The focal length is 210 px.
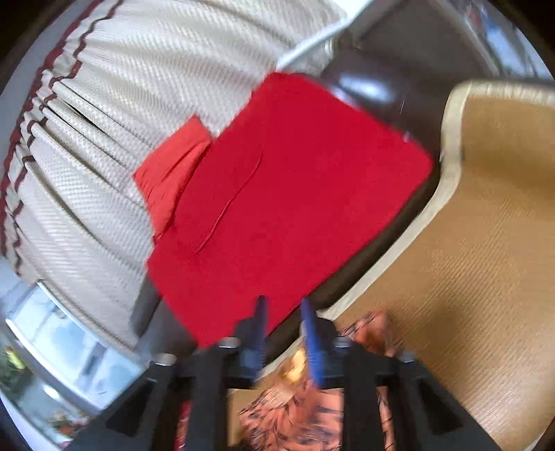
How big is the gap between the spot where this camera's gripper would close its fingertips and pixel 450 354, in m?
0.247

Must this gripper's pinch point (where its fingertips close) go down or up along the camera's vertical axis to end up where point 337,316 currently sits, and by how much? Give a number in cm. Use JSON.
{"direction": "down", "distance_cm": 12.1}

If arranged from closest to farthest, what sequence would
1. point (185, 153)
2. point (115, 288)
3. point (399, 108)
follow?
point (399, 108) < point (185, 153) < point (115, 288)

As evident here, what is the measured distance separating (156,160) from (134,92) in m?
0.437

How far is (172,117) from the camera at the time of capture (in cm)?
71.8

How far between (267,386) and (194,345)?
324mm

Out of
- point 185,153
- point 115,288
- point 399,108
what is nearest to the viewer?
point 399,108

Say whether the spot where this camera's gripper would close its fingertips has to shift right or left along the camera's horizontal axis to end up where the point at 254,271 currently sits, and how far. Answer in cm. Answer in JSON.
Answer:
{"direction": "left", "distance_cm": 6.6}

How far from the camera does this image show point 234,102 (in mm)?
737

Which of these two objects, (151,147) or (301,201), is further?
(151,147)

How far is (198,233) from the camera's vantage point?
575 millimetres

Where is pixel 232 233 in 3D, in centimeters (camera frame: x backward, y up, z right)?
(-53.0, 2.6, -12.1)

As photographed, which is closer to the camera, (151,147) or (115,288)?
(151,147)

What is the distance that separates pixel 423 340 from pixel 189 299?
621mm

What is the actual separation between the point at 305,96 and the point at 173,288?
2.248ft

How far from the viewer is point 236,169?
0.506 metres

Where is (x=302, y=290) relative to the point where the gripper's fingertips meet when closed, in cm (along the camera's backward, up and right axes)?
(-34.8, -7.0, 4.9)

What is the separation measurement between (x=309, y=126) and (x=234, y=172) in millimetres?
216

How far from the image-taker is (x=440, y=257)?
28.7 cm

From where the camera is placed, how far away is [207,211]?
552 millimetres

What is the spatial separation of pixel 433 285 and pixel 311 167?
0.334 m

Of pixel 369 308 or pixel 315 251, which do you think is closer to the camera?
pixel 369 308

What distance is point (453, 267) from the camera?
25.3cm

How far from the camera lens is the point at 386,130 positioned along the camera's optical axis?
38.2 cm

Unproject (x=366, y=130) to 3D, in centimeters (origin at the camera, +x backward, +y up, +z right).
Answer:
(-39.6, 24.5, 18.6)

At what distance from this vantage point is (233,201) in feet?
1.699

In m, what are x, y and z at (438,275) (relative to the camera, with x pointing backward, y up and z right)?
(-0.273, -0.051, 0.252)
